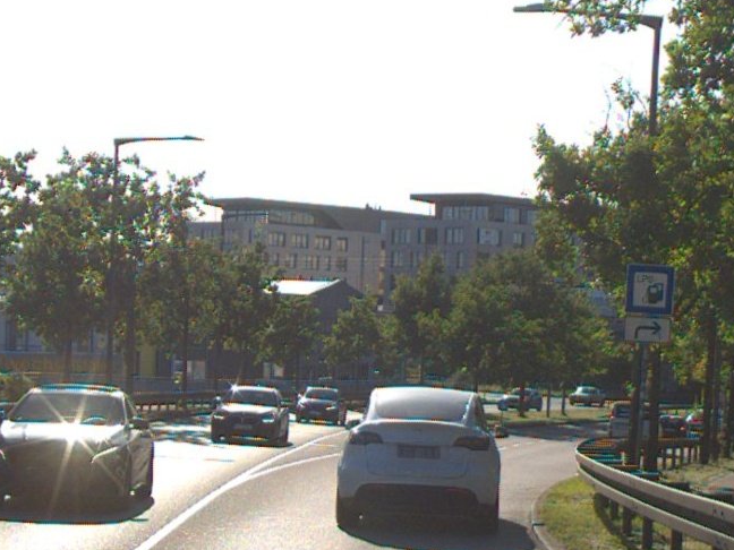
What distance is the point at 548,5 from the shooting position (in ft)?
47.2

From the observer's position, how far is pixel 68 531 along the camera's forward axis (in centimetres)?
1902

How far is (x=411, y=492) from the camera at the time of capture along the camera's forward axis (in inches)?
792

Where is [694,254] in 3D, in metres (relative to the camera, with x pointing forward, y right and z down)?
(27.53, 4.91, -0.29)

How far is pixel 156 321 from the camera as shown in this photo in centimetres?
6539

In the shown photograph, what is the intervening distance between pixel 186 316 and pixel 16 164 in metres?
37.2

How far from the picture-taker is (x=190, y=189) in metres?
64.2

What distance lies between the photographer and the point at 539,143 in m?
28.2

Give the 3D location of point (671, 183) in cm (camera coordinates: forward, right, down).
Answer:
(2639, 437, -124)

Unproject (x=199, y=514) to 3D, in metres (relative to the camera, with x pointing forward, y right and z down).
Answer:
(22.47, -2.07, 2.82)

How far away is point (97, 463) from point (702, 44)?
10440 mm

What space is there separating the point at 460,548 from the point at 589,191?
9.21 meters

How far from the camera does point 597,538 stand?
19224mm

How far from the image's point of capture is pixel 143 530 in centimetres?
1950

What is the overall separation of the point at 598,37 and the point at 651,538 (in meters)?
5.56

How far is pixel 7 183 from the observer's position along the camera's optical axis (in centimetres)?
3869
